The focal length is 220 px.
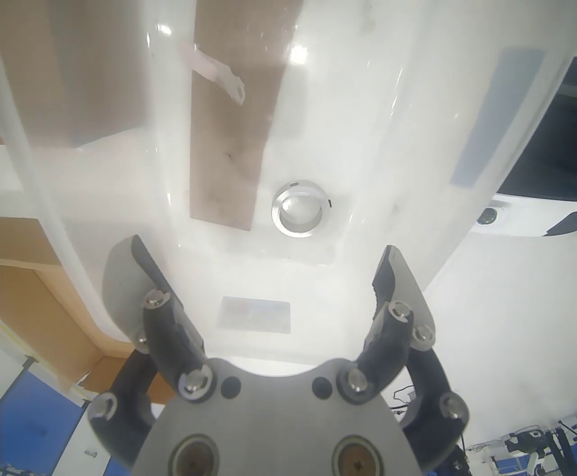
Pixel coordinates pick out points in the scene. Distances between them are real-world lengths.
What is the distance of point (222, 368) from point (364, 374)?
0.042 meters

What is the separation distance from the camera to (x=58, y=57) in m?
0.085

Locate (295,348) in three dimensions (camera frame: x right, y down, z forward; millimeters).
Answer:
(12, 86, 168)

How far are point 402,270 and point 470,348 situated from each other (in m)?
2.002

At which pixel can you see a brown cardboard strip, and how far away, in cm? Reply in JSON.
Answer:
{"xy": [234, 134], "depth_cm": 16.2}

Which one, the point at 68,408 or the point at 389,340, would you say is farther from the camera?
the point at 68,408

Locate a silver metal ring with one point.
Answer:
(299, 213)

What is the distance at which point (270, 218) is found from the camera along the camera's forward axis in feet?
0.661

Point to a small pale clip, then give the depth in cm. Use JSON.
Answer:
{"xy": [220, 80], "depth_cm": 14.2}

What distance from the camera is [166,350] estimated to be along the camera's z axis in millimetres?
69

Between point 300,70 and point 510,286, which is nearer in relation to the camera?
point 300,70

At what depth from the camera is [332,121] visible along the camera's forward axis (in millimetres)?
152

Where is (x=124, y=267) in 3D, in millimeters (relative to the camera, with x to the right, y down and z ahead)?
(-62, 12, 85)

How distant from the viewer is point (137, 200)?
0.179 m

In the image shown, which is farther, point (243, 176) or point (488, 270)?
point (488, 270)

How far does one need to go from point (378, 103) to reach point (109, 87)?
0.561ft

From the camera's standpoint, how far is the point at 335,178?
0.576 feet

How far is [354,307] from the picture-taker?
0.182 m

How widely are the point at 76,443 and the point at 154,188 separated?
518.7 cm

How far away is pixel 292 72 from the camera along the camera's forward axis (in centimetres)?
13.7
